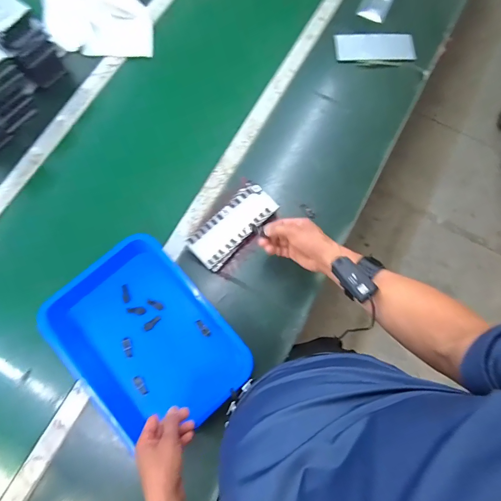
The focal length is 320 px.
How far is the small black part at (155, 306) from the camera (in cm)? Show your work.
Edges: (147, 300), (163, 309)
Physical span ≈ 3.7 cm
Apparent span = √((163 - 147)² + (309 - 300)²) = 18 px
Depth = focal length · physical span / apparent span = 320 · 3.7 / 18 = 65.8 cm
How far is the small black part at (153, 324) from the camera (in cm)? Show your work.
Edges: (143, 329), (160, 318)
Physical span ≈ 4.1 cm
Apparent span = √((160 - 143)² + (329 - 318)²) = 20 px
Depth = focal length · physical span / apparent span = 320 · 4.1 / 20 = 65.6 cm
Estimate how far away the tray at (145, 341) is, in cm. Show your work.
Edges: (85, 269), (207, 419)
Physical span ≈ 37.8 cm
Apparent span = √((207 - 85)² + (419 - 269)²) = 193 px
Depth = focal length · physical span / apparent span = 320 · 37.8 / 193 = 62.7 cm
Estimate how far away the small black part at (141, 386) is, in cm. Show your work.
Edges: (135, 376), (145, 395)
Physical span ≈ 4.1 cm
Apparent span = √((145 - 135)² + (395 - 376)²) = 21 px
Depth = focal length · physical span / apparent span = 320 · 4.1 / 21 = 62.5 cm
